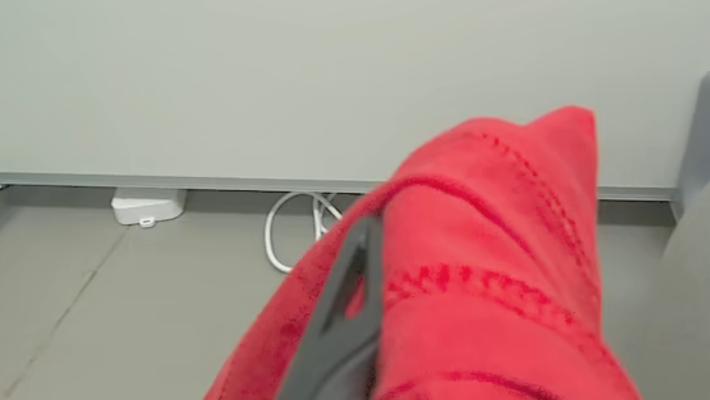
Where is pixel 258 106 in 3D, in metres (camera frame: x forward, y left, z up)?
(0.757, 0.112, 0.109)

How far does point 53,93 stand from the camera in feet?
2.636

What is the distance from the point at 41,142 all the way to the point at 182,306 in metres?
0.297

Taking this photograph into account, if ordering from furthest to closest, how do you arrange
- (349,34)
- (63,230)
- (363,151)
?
(63,230)
(363,151)
(349,34)

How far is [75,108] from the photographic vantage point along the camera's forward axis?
81.4 centimetres

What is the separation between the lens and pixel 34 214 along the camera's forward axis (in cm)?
96.2

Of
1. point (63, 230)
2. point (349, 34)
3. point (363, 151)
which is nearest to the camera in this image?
point (349, 34)

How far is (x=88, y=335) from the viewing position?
0.771 m

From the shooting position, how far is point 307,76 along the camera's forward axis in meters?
0.717

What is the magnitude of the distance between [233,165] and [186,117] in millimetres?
84

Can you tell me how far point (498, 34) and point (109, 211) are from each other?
0.612 meters

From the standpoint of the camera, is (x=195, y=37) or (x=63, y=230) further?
(x=63, y=230)

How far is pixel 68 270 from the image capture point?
860mm

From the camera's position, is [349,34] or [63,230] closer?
[349,34]

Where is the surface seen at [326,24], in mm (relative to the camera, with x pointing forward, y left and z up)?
(670, 29, 184)

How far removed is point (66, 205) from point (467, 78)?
62.9 cm

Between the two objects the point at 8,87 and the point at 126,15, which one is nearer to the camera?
the point at 126,15

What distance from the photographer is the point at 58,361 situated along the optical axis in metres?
0.750

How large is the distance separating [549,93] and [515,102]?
3.8 centimetres

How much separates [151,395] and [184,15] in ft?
1.335

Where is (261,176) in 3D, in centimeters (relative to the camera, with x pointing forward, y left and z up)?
(83.1, 12.0, 3.1)

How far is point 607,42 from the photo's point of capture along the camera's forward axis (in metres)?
0.624

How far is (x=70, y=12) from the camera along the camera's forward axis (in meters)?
0.721
